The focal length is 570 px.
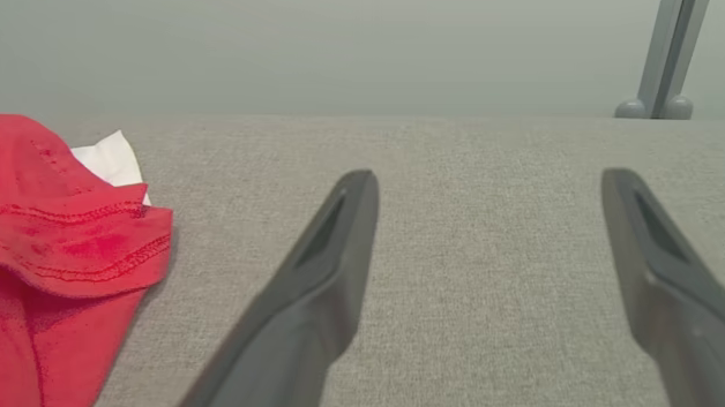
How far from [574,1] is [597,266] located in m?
0.457

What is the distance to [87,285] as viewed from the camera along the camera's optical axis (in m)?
0.258

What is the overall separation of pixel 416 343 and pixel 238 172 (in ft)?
0.546

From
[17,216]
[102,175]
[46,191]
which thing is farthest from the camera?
[102,175]

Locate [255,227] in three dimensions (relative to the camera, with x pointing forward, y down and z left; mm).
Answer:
(313, 12, 52)

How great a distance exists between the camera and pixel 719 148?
35.9 centimetres

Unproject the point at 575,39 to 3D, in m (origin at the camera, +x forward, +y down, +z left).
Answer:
(0.642, -0.199, -0.256)

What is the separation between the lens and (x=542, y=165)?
0.351 meters

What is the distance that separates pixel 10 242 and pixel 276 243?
10.5cm

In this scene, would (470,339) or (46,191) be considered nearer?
(470,339)

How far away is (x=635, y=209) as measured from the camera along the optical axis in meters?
0.086

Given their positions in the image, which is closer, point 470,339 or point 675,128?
point 470,339

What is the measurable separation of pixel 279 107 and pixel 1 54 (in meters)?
0.301

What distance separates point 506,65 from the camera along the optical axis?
26.33 inches

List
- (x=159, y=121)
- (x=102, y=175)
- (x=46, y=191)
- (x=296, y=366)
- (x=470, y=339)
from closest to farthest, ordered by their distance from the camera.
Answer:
(x=296, y=366), (x=470, y=339), (x=46, y=191), (x=102, y=175), (x=159, y=121)

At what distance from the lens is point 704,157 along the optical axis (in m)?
0.352

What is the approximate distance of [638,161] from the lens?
0.351 m

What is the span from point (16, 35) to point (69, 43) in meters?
0.054

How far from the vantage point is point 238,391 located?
7.1 centimetres

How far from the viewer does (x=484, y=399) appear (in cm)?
22.2

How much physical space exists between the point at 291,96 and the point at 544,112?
0.318m

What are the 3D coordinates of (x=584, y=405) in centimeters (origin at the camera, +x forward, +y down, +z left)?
(21.4, 8.0, -8.6)

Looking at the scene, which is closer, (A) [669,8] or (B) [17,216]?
(B) [17,216]
